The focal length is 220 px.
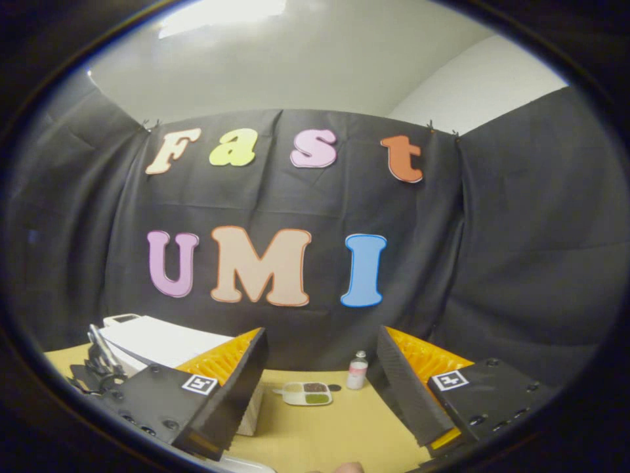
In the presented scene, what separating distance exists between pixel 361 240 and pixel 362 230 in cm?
4.3

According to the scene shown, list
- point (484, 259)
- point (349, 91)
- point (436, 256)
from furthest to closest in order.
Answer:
point (349, 91) → point (436, 256) → point (484, 259)

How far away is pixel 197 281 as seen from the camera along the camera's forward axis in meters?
0.68

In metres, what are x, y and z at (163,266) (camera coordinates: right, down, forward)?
(-0.592, 0.127, 0.652)

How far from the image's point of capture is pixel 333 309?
2.301 ft

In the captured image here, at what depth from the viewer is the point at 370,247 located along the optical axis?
73.3 centimetres

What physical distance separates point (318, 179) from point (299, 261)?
346 mm

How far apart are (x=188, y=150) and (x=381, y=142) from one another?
84.9cm

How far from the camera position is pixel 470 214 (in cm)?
67.5

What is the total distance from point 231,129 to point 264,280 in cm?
75.0

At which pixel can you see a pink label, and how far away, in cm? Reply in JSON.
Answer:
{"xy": [357, 371], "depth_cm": 54.5}

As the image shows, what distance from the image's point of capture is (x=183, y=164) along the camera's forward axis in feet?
2.38

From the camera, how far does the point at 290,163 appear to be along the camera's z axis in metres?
0.77

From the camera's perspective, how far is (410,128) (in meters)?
0.81

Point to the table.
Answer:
(327,437)

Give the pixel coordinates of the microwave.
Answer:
(163, 341)

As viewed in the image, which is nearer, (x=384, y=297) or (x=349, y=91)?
(x=384, y=297)

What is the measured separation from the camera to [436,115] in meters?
0.95

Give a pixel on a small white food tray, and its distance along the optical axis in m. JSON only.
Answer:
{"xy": [307, 393], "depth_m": 0.495}

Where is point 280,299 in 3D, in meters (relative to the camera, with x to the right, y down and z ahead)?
(-0.121, 0.249, 0.693)
